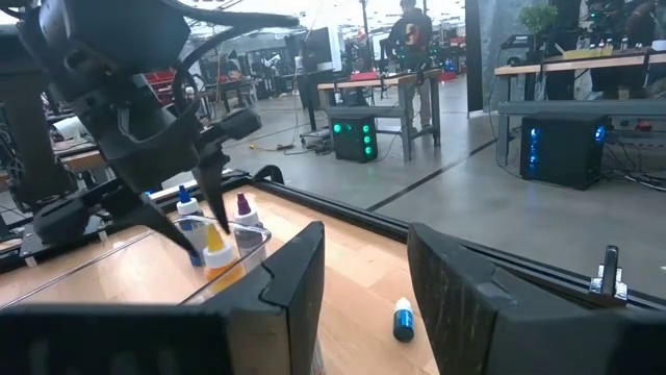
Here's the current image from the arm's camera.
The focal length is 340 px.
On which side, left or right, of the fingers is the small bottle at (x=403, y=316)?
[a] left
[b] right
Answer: b
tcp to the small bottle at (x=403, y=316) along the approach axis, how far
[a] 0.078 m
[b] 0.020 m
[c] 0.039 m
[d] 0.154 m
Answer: d
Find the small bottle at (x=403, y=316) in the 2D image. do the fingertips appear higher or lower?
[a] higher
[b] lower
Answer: a
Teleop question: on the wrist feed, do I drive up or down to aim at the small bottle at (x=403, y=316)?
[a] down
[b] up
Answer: a
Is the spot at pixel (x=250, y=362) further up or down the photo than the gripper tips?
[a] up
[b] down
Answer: b
